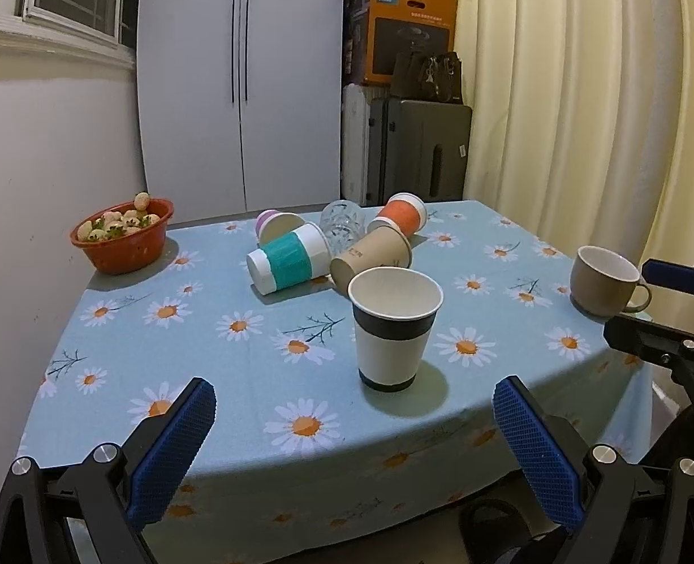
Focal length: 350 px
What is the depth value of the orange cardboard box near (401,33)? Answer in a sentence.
In this image, the depth of the orange cardboard box near (401,33) is roughly 121.9 centimetres.
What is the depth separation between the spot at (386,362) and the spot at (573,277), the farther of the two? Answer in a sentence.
The front-to-back separation from the spot at (386,362) back to the spot at (573,277) is 12.9 centimetres.
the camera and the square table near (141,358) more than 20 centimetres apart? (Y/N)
Y
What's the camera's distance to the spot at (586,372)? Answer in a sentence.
In this image, the depth of the spot at (586,372) is roughly 33.3 centimetres.
